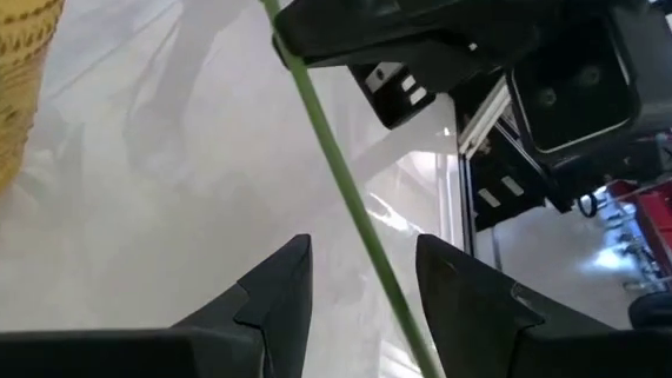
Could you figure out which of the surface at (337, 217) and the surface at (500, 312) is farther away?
The surface at (337, 217) is the more distant one.
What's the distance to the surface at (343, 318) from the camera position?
Somewhere near 8.9 inches.
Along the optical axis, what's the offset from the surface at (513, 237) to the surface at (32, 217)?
Close to -86.9 inches.
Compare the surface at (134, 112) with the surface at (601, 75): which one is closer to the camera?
That would be the surface at (601, 75).
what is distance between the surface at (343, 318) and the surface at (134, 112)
Best guess: 6.4 inches.
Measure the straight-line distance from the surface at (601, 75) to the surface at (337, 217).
About 6.6 inches apart.
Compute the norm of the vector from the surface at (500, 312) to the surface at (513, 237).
About 99.9 inches, straight-line.
